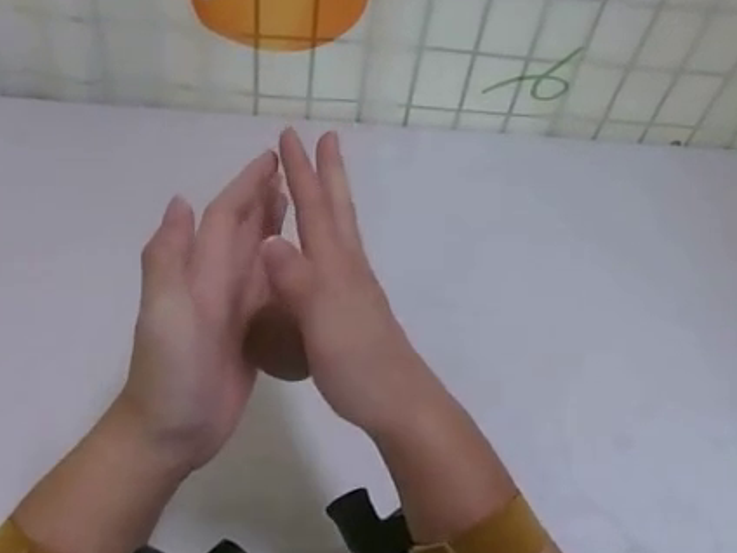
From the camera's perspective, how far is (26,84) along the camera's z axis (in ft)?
2.821

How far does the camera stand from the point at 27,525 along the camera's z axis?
419mm

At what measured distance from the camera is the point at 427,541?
46.7cm

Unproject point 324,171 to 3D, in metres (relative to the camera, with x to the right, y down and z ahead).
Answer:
(-0.026, -0.070, 0.518)

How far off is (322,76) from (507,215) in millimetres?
251

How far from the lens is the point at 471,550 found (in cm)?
44.7

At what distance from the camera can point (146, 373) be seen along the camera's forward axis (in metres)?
0.414

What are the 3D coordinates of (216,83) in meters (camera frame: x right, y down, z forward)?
(-0.152, -0.215, 0.854)

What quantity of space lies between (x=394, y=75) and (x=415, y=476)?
0.498m

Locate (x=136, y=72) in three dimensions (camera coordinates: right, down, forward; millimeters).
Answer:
(-227, -221, 837)

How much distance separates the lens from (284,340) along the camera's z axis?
474 millimetres

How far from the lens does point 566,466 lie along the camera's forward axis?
68.3cm

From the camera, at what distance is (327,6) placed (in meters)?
0.757

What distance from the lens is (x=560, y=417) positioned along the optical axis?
743 millimetres
